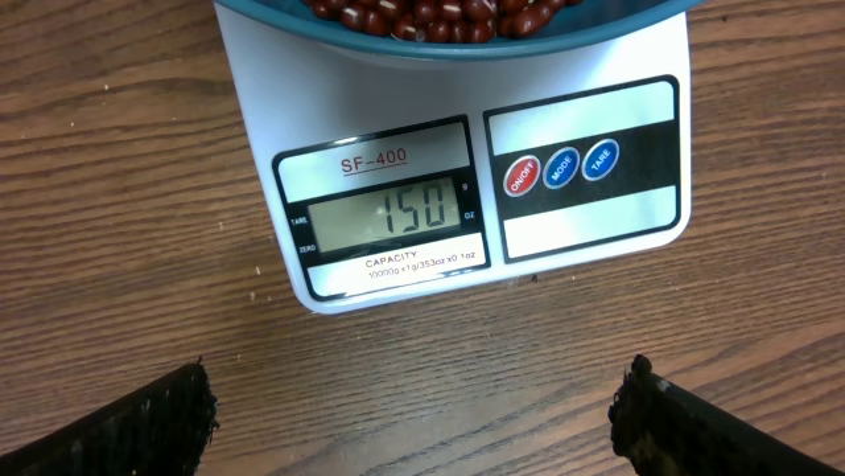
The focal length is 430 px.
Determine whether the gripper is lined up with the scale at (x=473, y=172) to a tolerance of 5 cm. Yes
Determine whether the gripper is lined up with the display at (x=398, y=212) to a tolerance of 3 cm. Yes
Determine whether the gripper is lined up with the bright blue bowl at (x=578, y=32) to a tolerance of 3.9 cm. No
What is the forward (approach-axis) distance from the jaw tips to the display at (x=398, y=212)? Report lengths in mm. 71 mm
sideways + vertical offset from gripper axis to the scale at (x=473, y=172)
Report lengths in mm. Right by 18 mm, up by 27 mm
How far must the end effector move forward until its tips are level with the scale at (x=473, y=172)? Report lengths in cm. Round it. 8 cm
